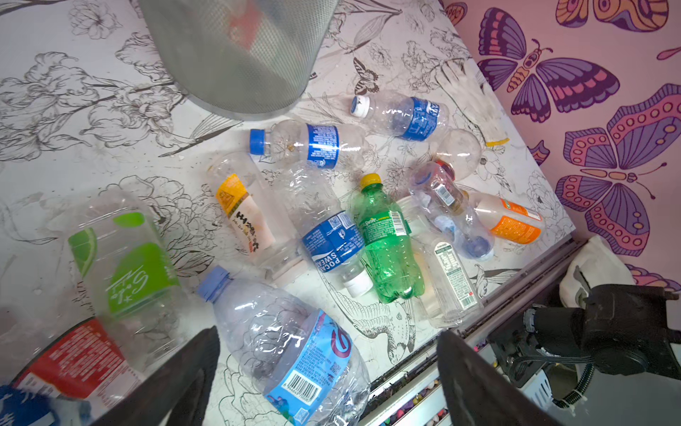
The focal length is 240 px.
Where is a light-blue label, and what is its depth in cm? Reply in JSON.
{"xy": [316, 366], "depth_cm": 23.5}
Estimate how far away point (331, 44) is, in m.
0.457
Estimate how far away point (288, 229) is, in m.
0.263
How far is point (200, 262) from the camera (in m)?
0.271
